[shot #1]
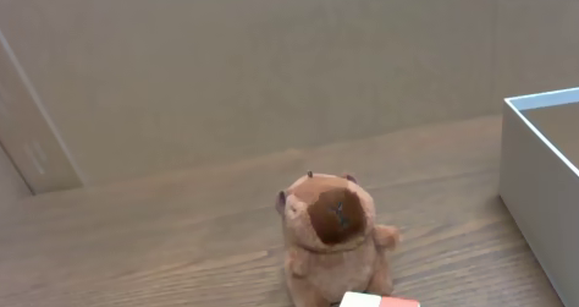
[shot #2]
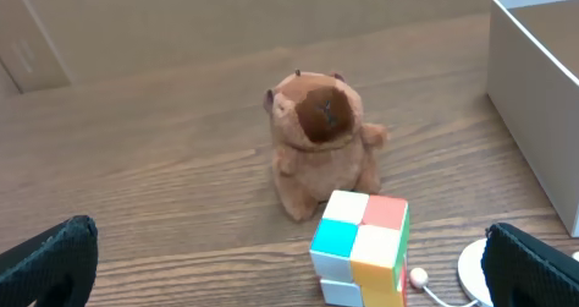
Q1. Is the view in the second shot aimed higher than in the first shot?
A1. no

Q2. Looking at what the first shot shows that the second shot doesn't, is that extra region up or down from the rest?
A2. up

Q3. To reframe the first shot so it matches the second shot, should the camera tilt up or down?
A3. down

